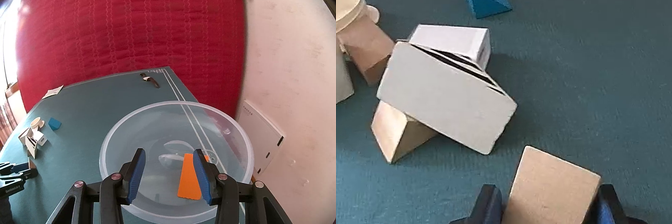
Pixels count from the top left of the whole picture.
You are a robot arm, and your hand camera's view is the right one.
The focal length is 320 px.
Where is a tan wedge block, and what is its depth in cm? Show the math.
Pixel: (549, 205)
Endpoints: (510, 190), (586, 221)
Size in pixels = sqrt((586 - 510)**2 + (221 - 190)**2) = 82 px
Actual size ~ 3.0 cm
Distance = focal length * actual size / size in pixels = 320 * 3.0 / 82 = 11.7 cm
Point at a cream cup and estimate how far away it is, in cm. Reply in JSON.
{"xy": [338, 14], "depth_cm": 19.8}
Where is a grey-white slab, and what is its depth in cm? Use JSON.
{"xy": [446, 99], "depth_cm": 13.2}
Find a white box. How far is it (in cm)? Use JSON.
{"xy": [457, 43], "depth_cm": 16.2}
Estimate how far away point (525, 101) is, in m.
0.17
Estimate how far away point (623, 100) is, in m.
0.17
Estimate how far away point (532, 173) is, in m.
0.12
